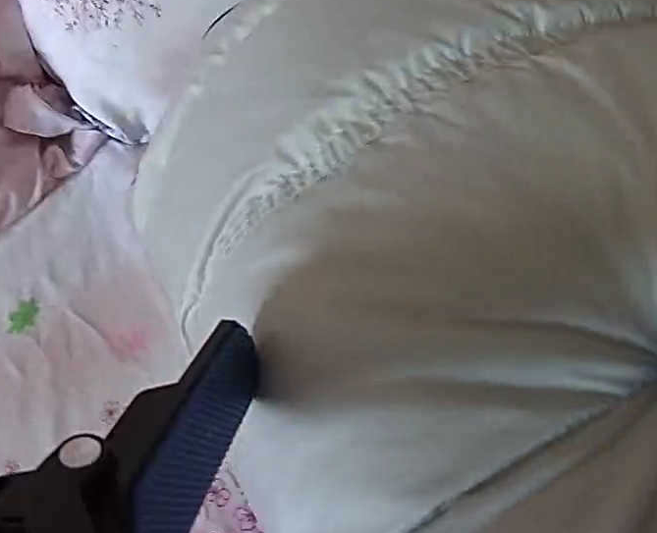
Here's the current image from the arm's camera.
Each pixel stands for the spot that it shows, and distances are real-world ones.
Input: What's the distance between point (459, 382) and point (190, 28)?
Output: 28.7 cm.
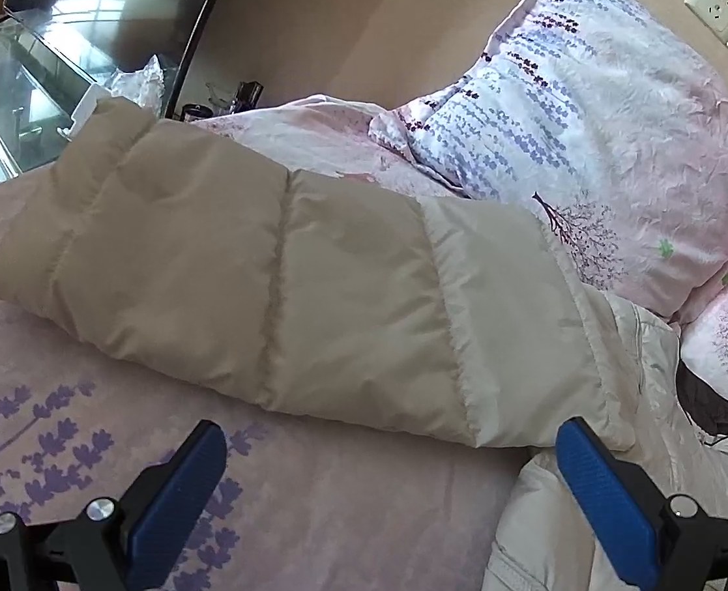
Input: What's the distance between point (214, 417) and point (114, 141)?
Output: 12.6 cm.
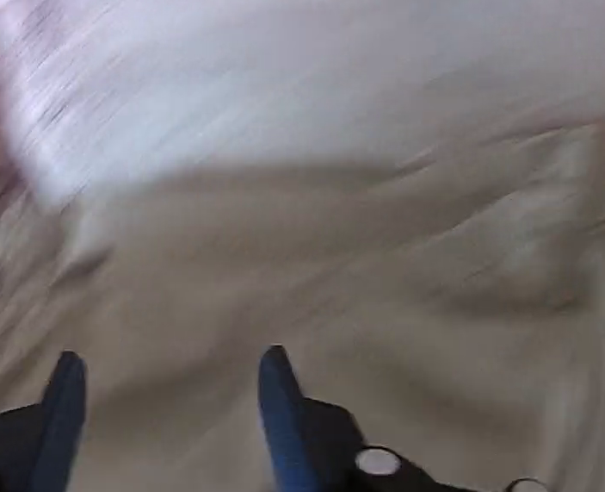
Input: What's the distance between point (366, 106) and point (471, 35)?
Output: 5.9 cm.
